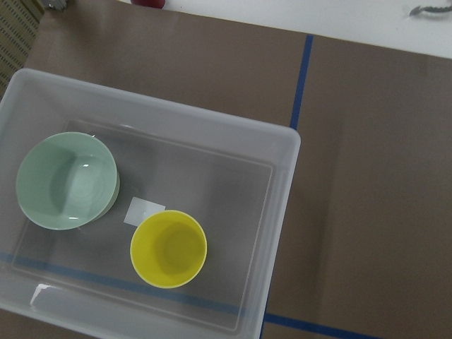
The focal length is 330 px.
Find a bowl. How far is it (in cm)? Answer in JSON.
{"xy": [68, 176], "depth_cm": 43.7}
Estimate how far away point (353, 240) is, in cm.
40.6
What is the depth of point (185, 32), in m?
0.488
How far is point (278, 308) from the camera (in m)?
0.389
